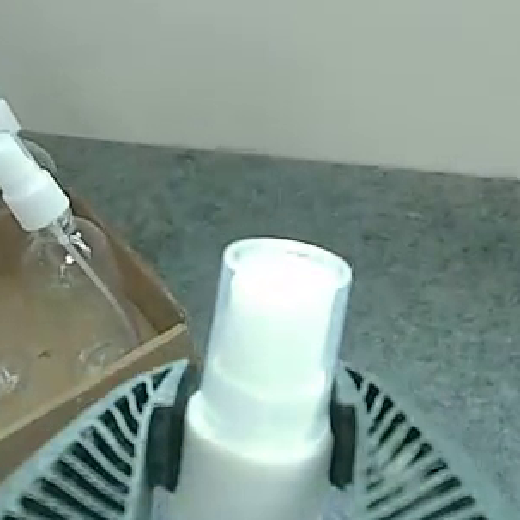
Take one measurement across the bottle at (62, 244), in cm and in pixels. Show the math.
True size ≈ 3.8 cm
Edge pixels: (21, 268), (96, 226)
Size in pixels = √((96 − 21)² + (268 − 226)²) = 86 px
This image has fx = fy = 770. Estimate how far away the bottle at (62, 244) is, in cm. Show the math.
Depth = focal length × true size / size in pixels = 770 × 3.8 / 86 = 34.0 cm
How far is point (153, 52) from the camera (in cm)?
49.7
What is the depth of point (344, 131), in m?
0.494
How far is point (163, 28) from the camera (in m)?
0.482
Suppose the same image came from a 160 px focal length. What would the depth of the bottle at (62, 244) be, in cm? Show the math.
Depth = focal length × true size / size in pixels = 160 × 3.8 / 86 = 7.1 cm
